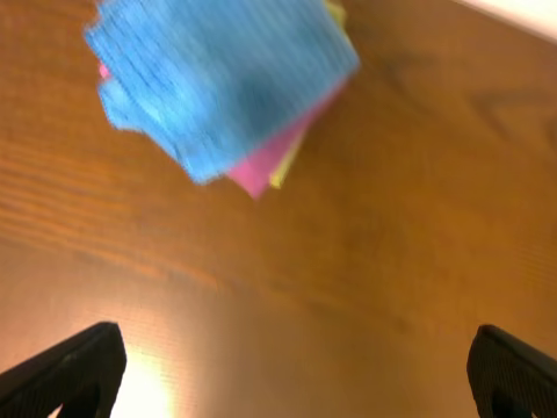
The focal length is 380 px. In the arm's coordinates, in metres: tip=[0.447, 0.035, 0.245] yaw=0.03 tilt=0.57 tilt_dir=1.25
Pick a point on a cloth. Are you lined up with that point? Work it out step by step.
Cloth: pixel (224, 65)
Spot straight below the gripper: (230, 266)
Offset right in the image ~ -0.013 m
Offset up in the image ~ 0.140 m
Image right, in the arm's axes = (cos(yaw), sin(yaw)) = (cos(0.03), sin(0.03)) = (1.000, 0.030)
Image up, in the arm's axes = (-sin(yaw), cos(yaw)) = (-0.030, 1.000)
Move = offset right * image right + offset up * image up = -0.013 * (1.000, 0.030) + 0.140 * (-0.030, 1.000) = (-0.017, 0.140) m
New position = tip + move = (0.447, 0.035) + (-0.017, 0.140) = (0.430, 0.175) m
Length of the move = sqrt((-0.017)**2 + 0.140**2) = 0.141 m
Lined up (within 0.02 m)? 0.141 >= 0.02, so no
